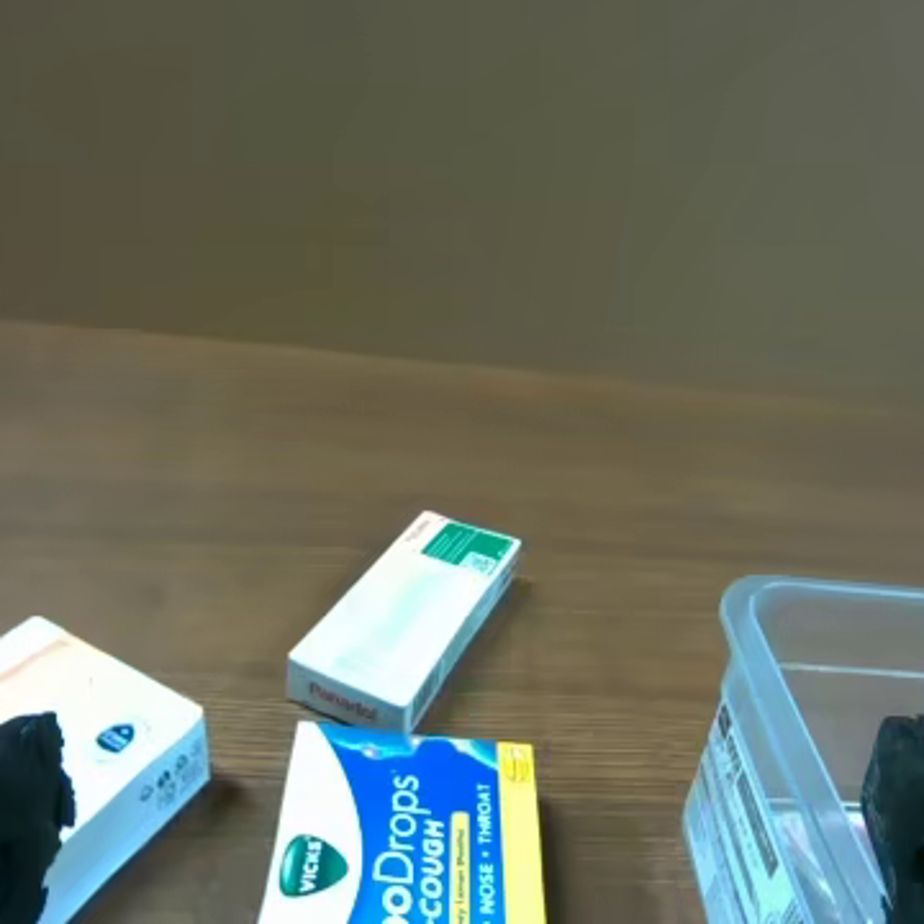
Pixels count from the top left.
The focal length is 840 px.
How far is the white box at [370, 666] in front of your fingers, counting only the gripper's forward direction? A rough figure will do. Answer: 7 inches in the pointing direction.
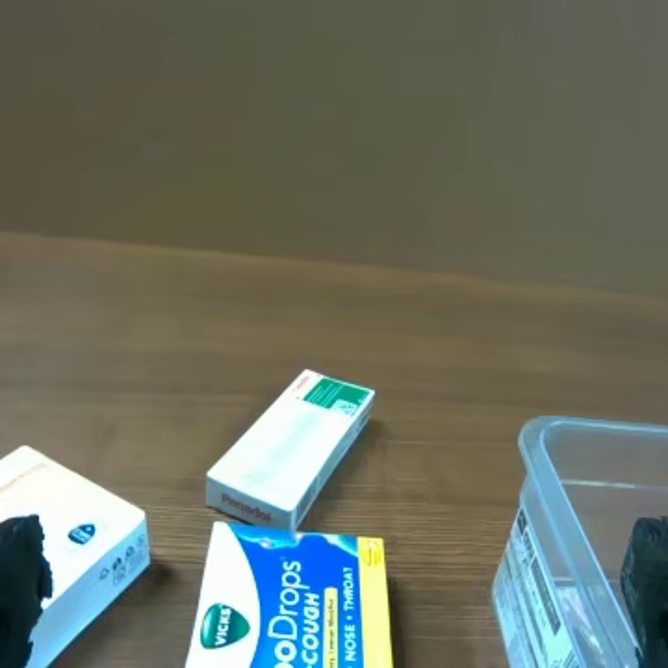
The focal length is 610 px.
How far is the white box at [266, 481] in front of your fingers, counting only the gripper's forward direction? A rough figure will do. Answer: 7 inches in the pointing direction.
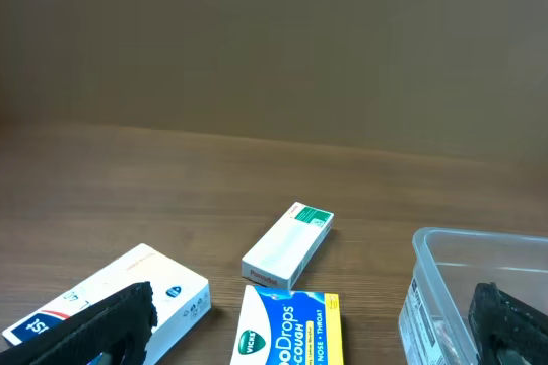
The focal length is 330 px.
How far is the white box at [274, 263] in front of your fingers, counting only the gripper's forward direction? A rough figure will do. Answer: 7 inches in the pointing direction.
